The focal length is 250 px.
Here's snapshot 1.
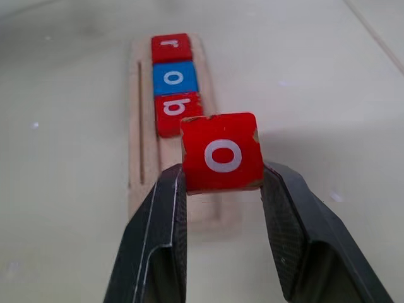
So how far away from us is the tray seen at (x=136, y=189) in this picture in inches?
Maybe 5.6 inches.
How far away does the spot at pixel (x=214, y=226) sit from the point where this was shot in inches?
Close to 5.0 inches.
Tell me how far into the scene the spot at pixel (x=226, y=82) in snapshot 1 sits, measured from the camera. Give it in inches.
7.3 inches, roughly.
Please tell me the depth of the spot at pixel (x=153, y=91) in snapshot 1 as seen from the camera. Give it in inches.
Its depth is about 7.1 inches.
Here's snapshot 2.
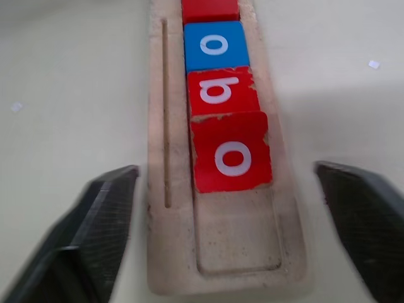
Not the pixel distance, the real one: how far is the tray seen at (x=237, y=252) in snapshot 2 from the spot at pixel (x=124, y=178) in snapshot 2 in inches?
I get 1.9 inches.
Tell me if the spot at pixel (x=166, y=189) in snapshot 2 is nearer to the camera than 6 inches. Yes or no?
yes
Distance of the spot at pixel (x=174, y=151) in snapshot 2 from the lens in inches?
Around 4.2 inches.
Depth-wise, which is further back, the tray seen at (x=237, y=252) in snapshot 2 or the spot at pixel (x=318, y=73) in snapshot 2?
It's the spot at pixel (x=318, y=73) in snapshot 2.
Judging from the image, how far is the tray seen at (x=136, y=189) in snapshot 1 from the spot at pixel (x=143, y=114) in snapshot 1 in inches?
It's about 2.1 inches.
